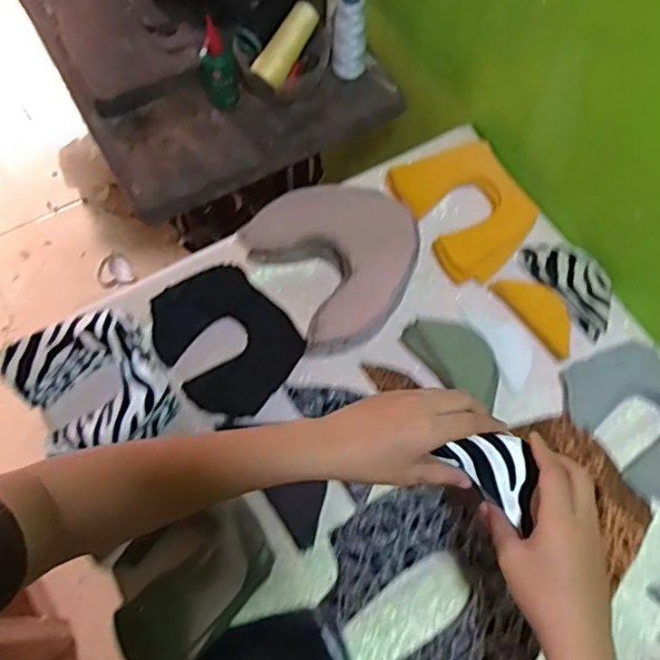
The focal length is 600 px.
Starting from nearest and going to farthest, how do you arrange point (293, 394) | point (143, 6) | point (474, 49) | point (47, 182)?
1. point (293, 394)
2. point (474, 49)
3. point (143, 6)
4. point (47, 182)

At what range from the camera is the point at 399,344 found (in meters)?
0.662

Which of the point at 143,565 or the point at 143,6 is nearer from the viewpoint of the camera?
the point at 143,565

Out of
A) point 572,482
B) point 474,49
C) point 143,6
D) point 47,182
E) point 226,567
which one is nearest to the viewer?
point 572,482

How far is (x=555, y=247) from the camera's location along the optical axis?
0.683 m

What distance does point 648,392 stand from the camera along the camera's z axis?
2.029 ft

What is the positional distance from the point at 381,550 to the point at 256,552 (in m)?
0.117

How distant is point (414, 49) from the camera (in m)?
0.853

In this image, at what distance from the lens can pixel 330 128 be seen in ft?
2.549

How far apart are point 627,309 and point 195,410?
1.561 feet

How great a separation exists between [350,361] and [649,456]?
31.6 centimetres

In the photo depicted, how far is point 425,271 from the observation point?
69.2cm

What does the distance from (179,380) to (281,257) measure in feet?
0.573

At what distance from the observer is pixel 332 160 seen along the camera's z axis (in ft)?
3.814

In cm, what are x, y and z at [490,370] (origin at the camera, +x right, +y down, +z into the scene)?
(16.0, 4.0, 59.7)

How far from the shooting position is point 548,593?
1.241ft

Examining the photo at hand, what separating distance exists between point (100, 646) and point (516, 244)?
1.146m

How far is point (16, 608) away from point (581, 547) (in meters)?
1.049

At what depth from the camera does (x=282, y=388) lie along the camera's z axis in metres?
0.637

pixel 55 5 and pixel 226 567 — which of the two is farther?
pixel 55 5

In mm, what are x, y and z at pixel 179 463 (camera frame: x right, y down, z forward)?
(-102, 91, 406)

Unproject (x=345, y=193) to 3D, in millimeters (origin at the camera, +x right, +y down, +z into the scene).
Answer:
(18, -153, 671)

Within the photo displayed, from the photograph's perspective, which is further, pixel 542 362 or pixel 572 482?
pixel 542 362
